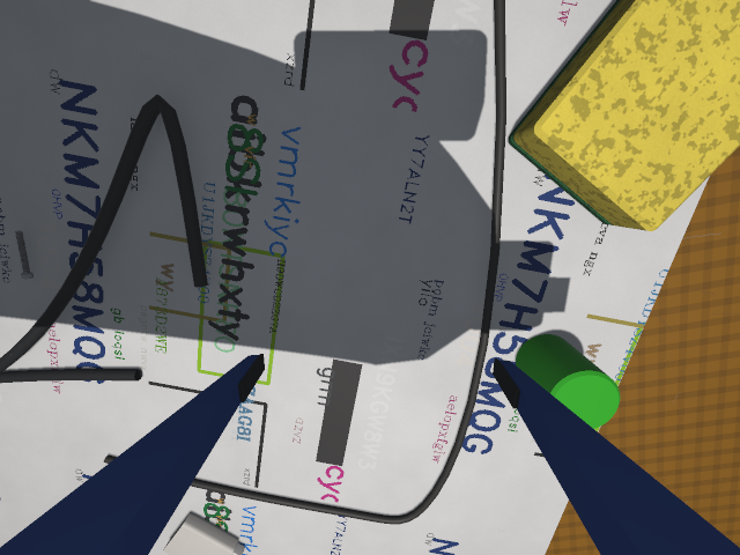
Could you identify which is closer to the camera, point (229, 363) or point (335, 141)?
point (335, 141)

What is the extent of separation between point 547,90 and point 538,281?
89 mm

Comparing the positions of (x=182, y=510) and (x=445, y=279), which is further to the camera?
(x=182, y=510)

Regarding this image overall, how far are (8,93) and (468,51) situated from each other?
21.9 centimetres

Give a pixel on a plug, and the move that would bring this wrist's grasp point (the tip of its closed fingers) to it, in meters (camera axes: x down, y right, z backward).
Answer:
(202, 539), offset (0.137, -0.112, -0.086)

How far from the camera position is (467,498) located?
211 millimetres

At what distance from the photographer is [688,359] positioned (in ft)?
0.597

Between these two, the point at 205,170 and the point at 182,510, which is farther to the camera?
the point at 182,510

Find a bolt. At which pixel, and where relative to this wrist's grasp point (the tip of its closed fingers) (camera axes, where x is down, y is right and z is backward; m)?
[23,256], offset (-0.045, -0.189, -0.048)

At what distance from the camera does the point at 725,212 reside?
0.162 metres

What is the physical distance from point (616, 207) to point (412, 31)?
116 mm

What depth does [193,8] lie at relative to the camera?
14.7 cm

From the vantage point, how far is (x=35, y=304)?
188mm

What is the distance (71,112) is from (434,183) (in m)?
0.180

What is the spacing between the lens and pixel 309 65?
151 mm

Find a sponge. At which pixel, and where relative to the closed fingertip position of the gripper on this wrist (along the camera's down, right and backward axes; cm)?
(641, 110), offset (-9.6, 9.8, 0.6)

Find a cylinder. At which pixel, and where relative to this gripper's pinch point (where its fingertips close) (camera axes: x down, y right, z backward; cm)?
[570, 378], offset (1.0, 8.4, -1.3)

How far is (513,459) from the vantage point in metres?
0.202

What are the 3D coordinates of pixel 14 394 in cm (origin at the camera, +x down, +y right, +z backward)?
(7.3, -22.0, -20.4)

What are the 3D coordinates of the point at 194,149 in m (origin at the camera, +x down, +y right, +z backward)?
(-0.063, -0.086, -0.162)

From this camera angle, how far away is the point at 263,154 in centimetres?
16.2
